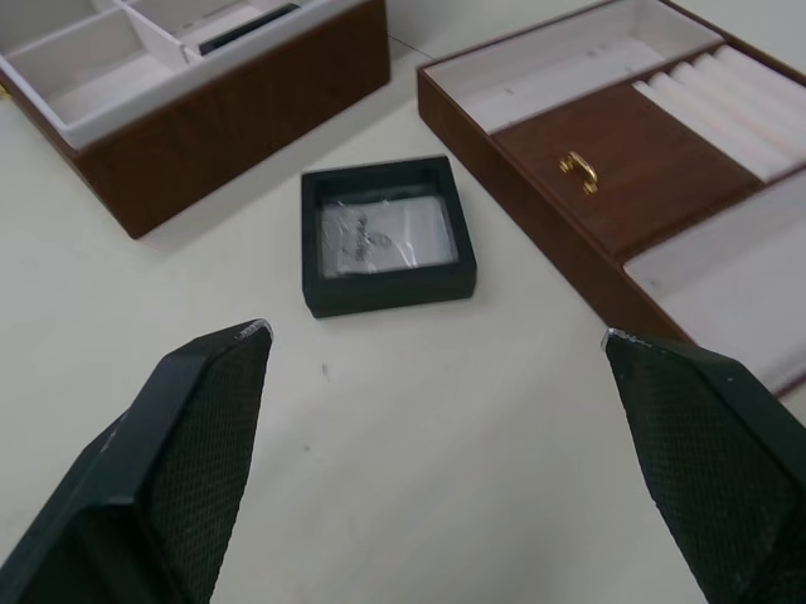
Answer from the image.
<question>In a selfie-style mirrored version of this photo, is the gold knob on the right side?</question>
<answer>no</answer>
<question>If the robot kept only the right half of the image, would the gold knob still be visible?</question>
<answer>yes</answer>
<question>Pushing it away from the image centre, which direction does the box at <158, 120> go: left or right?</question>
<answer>left</answer>
